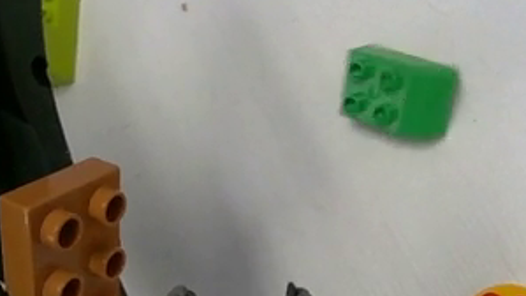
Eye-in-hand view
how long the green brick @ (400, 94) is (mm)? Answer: Roughly 52 mm.
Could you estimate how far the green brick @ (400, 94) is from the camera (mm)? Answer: Roughly 314 mm.
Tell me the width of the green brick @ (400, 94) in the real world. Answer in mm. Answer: Roughly 36 mm.
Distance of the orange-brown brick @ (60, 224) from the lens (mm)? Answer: Roughly 156 mm.
